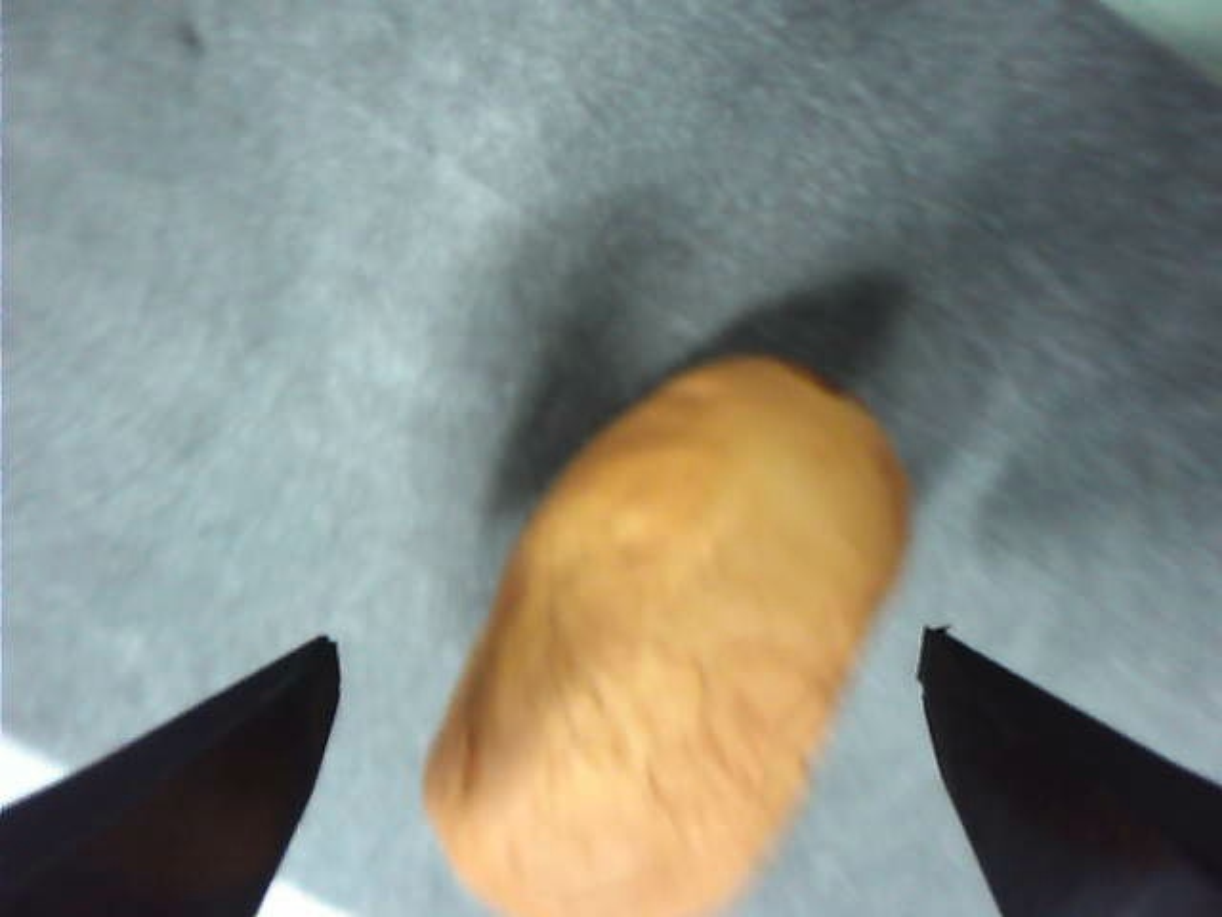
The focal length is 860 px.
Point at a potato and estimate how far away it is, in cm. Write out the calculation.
Pixel: (701, 572)
Opposite edges: (503, 579), (831, 715)
Size in the image = √((831 - 503)² + (715 - 579)²) = 355 px
Physical size ≈ 4.5 cm
Depth = focal length · physical size / size in the image = 860 · 4.5 / 355 = 10.9 cm
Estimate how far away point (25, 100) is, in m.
0.137
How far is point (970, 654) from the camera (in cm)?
11.2
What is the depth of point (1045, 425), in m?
0.139
